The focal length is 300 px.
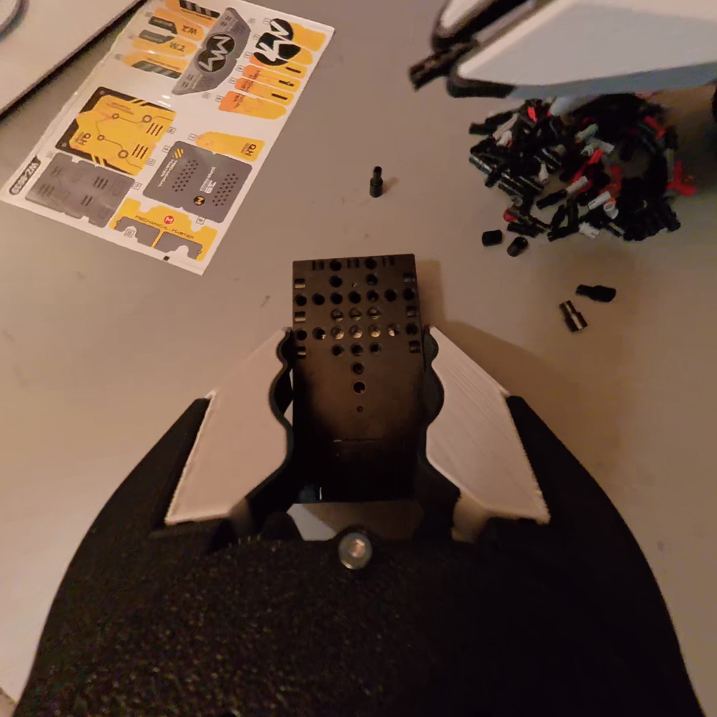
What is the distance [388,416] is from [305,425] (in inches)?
1.34

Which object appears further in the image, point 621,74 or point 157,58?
point 157,58

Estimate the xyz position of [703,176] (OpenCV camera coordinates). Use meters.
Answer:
(0.207, -0.110, 0.181)

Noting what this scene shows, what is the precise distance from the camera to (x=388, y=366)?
0.128 m

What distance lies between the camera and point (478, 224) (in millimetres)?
172

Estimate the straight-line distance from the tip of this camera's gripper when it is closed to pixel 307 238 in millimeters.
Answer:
62

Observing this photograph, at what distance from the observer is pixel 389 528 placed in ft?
0.450

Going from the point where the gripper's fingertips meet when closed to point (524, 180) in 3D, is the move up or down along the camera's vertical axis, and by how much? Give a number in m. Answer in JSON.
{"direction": "up", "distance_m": 0.088}

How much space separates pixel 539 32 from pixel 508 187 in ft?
0.403

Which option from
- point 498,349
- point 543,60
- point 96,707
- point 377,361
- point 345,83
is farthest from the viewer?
point 345,83

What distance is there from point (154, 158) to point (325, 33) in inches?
5.59

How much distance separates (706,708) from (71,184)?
1.302 feet

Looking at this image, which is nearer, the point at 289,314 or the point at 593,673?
the point at 593,673

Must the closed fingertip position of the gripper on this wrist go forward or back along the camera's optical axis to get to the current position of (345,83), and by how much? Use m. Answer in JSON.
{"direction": "forward", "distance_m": 0.040}

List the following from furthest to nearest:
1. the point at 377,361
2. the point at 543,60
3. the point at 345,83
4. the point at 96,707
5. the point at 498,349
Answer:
the point at 345,83 > the point at 498,349 > the point at 377,361 > the point at 543,60 > the point at 96,707

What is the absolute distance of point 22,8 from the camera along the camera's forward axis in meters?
0.196

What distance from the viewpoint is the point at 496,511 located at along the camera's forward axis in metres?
0.062

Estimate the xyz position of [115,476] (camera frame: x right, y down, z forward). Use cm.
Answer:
(-11.3, 5.5, 14.0)

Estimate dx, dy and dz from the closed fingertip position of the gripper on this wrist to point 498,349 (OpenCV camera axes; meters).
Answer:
(0.073, 0.010, 0.004)

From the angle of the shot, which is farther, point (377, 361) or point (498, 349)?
point (498, 349)

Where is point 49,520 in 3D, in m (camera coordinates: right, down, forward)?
(-0.139, 0.073, 0.135)

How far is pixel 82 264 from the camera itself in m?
0.163

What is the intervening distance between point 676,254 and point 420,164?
154mm

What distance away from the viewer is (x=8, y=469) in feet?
0.457

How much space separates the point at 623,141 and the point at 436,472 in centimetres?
24.0

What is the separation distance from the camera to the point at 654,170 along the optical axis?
0.176 metres

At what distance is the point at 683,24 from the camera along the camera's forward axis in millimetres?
62
